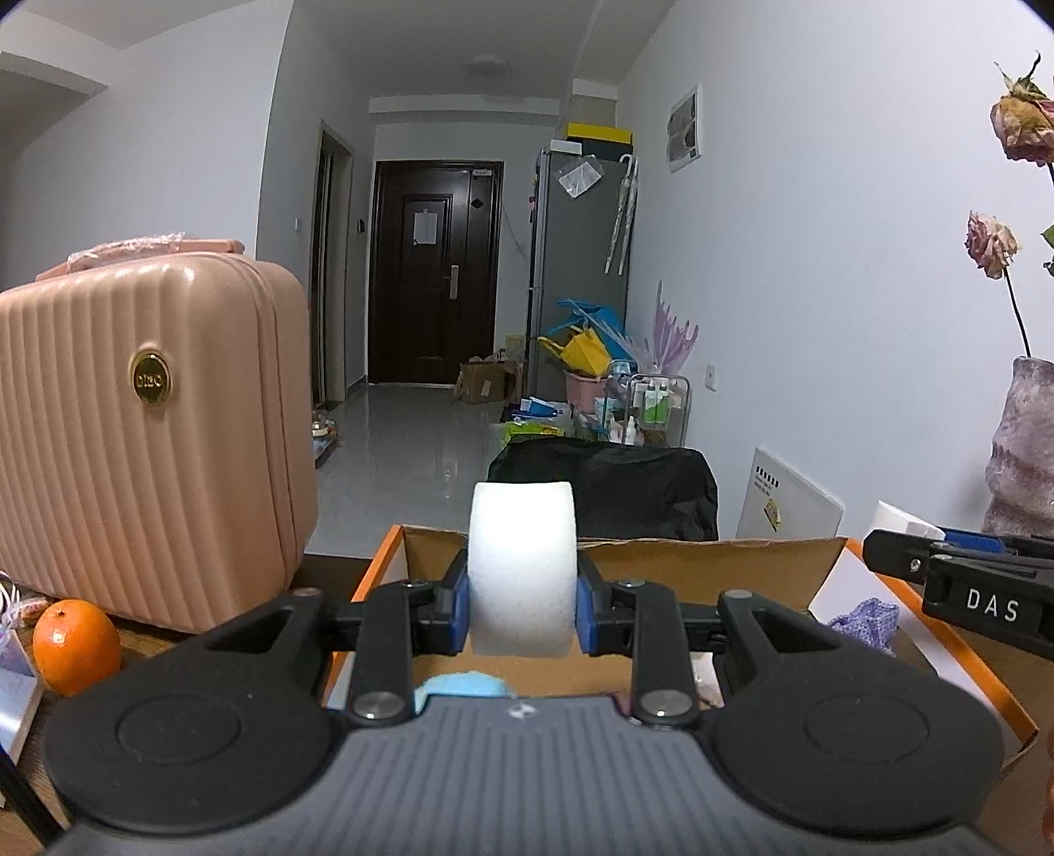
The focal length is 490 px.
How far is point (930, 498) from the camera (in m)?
0.65
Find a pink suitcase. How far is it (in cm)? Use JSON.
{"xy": [145, 448], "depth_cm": 20.1}
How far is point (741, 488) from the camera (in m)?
1.39
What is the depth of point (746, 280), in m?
1.36
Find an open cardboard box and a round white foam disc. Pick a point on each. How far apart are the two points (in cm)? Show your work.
Open cardboard box: at (712, 560), depth: about 30.5 cm
Round white foam disc: at (521, 565), depth: about 12.6 cm
Gap across the image: about 13.4 cm
Depth gap = 30.5 - 12.6 = 17.9 cm
Straight-line distance = sqrt(gap across the image^2 + depth gap^2) = sqrt(13.4^2 + 17.9^2) = 22.4 cm
